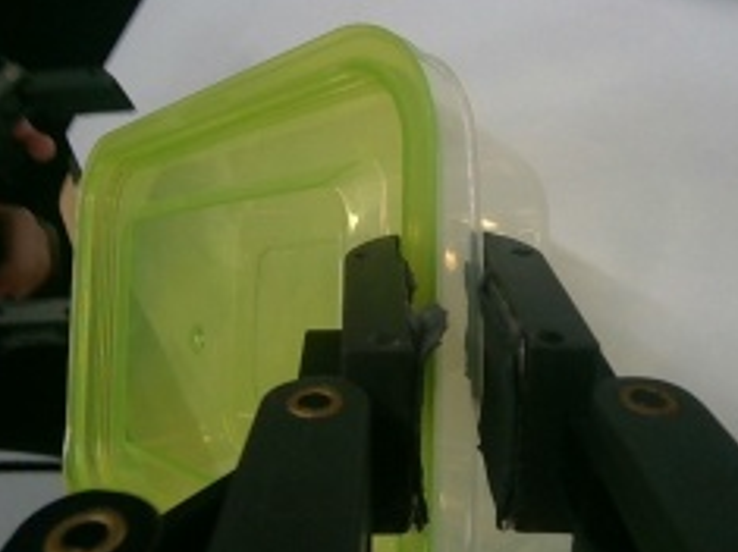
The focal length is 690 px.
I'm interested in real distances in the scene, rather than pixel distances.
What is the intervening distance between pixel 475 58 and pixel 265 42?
0.143 metres

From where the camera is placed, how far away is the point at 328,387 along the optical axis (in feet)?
0.245

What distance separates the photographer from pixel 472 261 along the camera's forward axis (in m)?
0.114

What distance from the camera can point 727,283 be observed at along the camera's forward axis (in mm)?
144

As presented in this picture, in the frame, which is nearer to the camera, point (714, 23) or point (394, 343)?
point (394, 343)

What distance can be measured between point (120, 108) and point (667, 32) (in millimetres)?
224

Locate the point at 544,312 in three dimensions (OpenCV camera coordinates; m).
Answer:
(0.022, 0.004, 0.085)

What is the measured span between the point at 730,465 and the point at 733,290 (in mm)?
95

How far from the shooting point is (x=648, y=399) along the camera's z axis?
0.073 m

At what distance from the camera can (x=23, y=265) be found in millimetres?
316

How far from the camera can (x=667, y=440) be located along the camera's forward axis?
6.5 centimetres

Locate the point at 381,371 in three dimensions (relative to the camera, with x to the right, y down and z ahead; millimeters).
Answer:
(1, 11, 78)

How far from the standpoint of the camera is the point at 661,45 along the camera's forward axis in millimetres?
173

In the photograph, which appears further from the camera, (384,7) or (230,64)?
(230,64)

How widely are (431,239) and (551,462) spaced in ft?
0.150

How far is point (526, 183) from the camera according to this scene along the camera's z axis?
191mm

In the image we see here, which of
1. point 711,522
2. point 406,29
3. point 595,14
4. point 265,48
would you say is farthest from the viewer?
point 265,48
